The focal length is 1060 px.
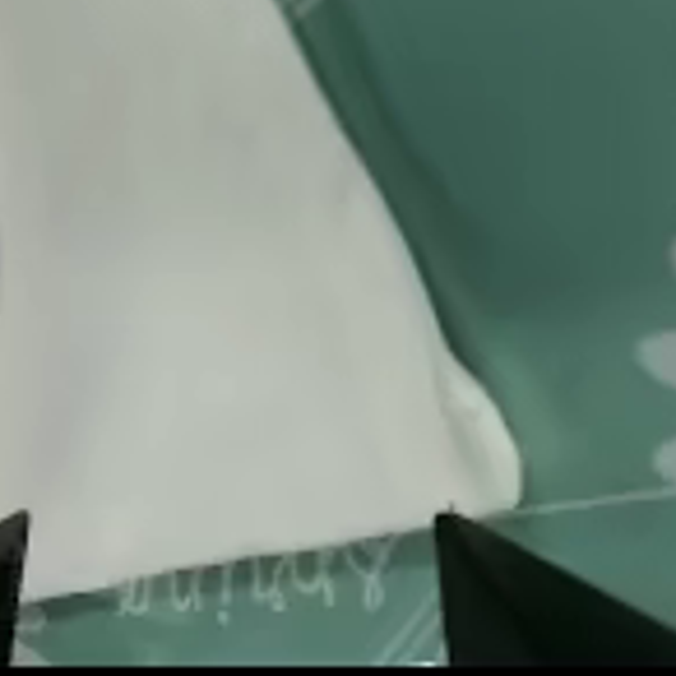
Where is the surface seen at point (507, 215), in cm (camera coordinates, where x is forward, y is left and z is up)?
(20.3, -3.1, 2.3)

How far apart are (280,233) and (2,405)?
0.119 m

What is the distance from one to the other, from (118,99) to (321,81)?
2.12 inches

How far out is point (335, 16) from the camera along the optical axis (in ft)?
0.669

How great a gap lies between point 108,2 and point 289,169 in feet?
0.182

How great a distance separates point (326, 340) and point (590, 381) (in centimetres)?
5.8

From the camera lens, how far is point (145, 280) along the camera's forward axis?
0.255m

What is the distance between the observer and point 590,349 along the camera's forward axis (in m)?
0.206

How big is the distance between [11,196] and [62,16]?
0.172 feet

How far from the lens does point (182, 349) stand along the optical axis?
0.258 m

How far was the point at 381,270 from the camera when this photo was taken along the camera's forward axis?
0.728ft

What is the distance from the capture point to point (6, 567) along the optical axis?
17.2cm

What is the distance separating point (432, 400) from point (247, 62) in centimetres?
8.1

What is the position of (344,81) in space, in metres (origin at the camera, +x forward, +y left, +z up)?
(0.208, -0.001, 0.050)

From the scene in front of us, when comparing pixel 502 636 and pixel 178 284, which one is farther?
pixel 178 284

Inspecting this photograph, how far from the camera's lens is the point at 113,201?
250mm

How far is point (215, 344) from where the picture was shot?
0.826 feet

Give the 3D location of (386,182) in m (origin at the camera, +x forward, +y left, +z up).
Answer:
(0.213, -0.010, 0.031)

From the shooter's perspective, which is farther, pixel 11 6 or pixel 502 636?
pixel 11 6

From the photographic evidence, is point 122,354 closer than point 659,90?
No

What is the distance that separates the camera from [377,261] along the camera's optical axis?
8.72 inches
